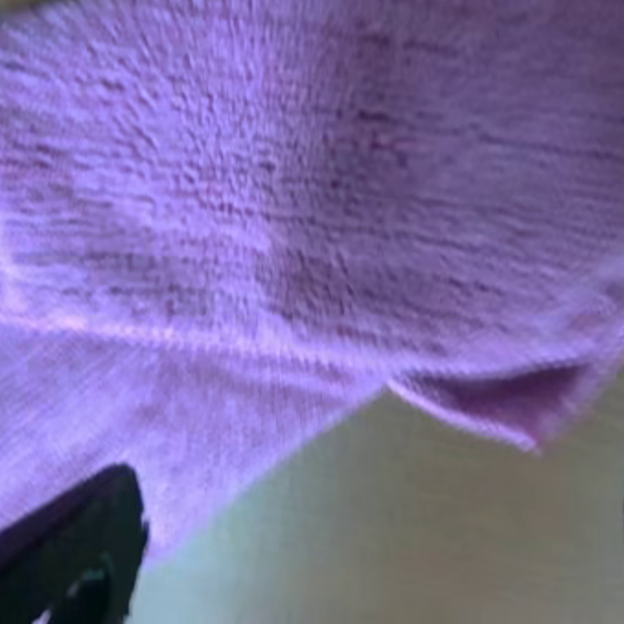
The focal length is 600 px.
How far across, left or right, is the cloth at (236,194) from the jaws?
left 3.2 cm
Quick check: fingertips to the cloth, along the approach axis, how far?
6.1 cm
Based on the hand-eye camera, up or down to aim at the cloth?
up
